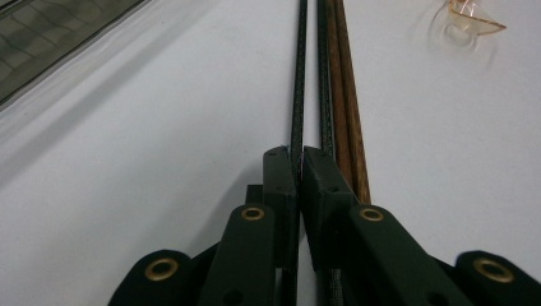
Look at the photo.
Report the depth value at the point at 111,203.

About 0.108 meters.

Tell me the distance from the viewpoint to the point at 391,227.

About 0.065 meters.

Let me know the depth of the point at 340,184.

About 0.078 meters.

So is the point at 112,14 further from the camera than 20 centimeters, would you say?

No.

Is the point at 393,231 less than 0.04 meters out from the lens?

No.

